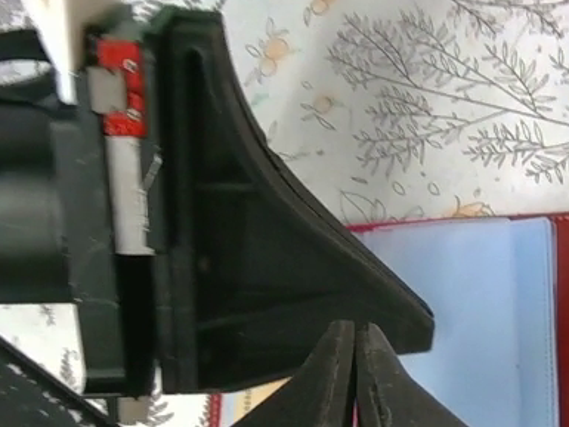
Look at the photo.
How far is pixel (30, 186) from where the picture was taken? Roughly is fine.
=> roughly 16cm
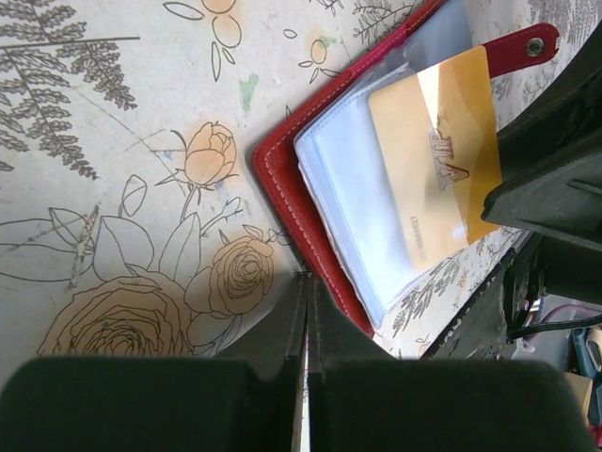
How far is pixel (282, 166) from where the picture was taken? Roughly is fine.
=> roughly 13cm
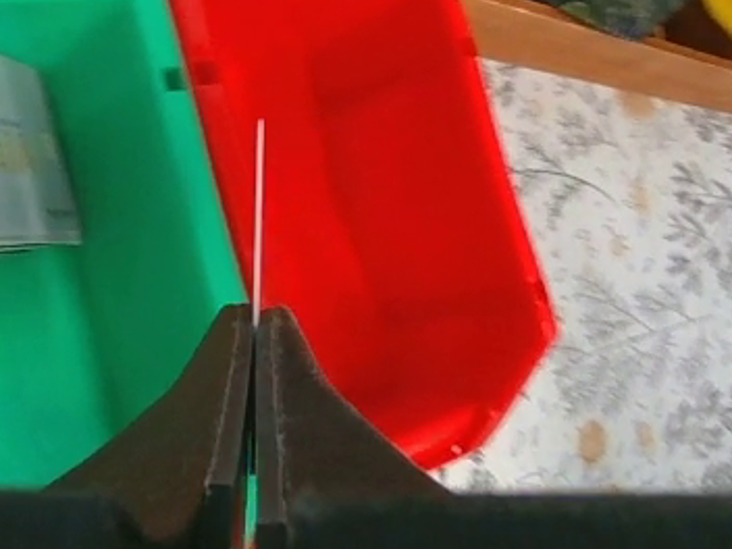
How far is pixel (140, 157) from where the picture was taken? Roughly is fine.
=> roughly 24cm
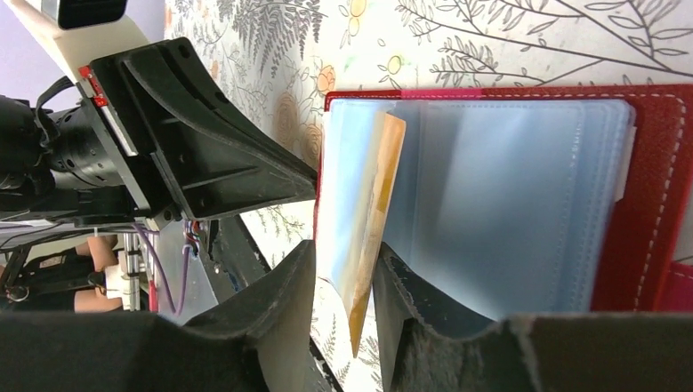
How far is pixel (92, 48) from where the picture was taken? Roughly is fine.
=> roughly 20cm
